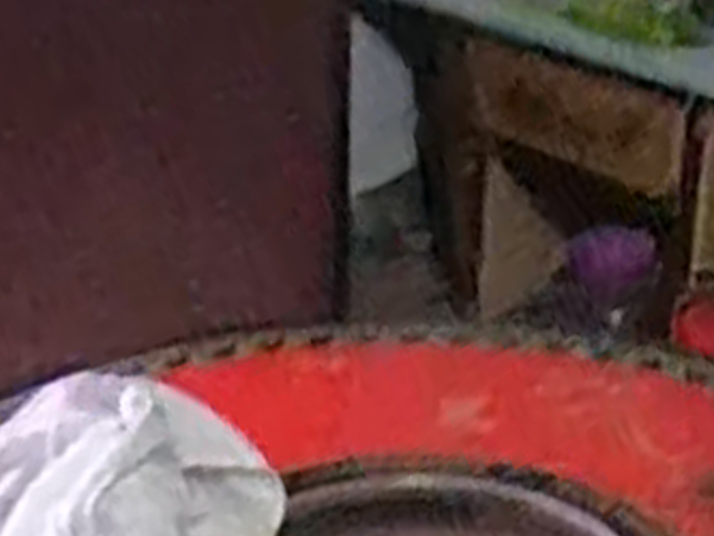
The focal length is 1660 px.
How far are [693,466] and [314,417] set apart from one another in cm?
29.9

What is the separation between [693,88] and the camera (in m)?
1.860

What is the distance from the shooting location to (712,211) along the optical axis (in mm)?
1860

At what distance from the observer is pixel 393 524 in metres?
1.134

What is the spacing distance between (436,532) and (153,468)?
0.724 feet

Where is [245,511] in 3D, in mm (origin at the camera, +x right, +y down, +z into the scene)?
(-71, 156, 1056)

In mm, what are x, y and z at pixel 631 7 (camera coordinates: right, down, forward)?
(306, -290, 1862)

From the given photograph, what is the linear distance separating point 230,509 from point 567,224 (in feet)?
3.273

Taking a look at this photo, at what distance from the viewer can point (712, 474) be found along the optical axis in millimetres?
1173

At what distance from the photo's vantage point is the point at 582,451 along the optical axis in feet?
4.003

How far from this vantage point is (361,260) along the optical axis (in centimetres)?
238.7

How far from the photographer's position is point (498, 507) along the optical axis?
1.128 meters

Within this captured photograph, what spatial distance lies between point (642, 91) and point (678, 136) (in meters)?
0.074

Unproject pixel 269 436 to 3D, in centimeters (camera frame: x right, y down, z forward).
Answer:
(-6.8, 13.1, 129.1)

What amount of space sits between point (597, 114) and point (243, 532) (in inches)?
39.78

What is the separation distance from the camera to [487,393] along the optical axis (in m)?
1.279

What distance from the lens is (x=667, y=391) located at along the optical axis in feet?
4.110
